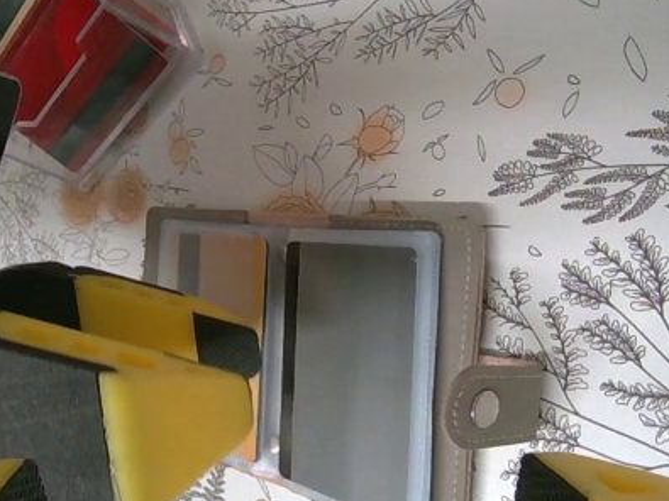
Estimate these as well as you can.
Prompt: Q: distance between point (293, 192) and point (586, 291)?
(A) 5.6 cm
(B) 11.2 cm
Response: B

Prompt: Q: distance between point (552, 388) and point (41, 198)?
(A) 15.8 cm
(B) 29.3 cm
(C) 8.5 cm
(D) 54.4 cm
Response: B

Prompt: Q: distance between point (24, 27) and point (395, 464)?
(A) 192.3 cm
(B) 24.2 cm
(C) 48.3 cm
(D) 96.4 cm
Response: B

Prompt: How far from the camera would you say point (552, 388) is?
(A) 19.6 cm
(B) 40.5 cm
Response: A

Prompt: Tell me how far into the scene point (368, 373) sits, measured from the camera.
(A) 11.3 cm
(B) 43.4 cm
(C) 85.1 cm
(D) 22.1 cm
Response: D

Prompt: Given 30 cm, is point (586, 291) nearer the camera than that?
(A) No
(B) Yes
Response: B

